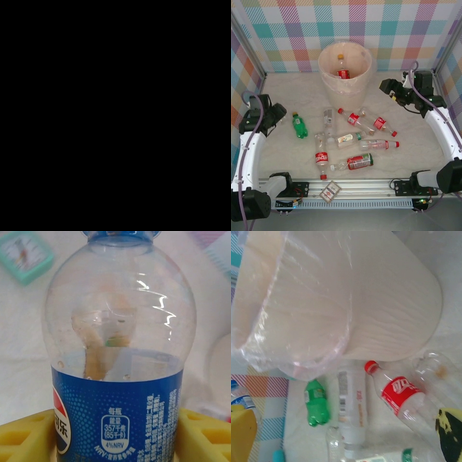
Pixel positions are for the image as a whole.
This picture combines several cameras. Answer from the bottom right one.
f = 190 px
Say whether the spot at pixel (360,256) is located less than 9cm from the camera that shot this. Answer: No
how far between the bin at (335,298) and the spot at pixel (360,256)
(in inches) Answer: Approx. 2.2in
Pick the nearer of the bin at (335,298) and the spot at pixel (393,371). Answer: The bin at (335,298)
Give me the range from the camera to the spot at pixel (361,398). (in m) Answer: Approx. 0.422m
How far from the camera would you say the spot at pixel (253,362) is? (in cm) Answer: Approx. 21.9cm
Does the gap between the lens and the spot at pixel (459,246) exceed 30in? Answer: No
